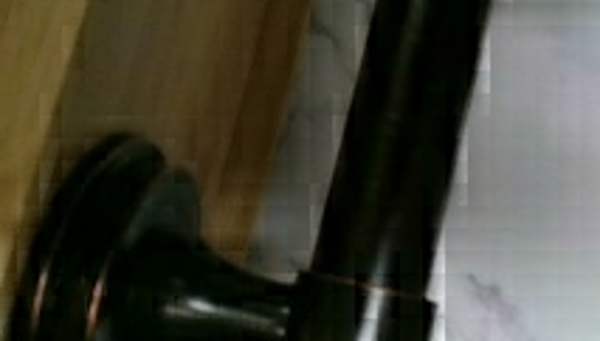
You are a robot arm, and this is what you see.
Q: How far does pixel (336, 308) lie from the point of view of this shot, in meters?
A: Approximately 0.121 m.
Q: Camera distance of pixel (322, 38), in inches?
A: Around 9.8 in.
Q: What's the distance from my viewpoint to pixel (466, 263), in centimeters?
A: Pixel (466, 263) sits about 23.6 cm away.
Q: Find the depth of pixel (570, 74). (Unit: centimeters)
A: The camera is 23.9 cm from pixel (570, 74).
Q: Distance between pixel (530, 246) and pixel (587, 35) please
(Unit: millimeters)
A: Around 62 mm.
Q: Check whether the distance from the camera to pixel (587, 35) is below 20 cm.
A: No
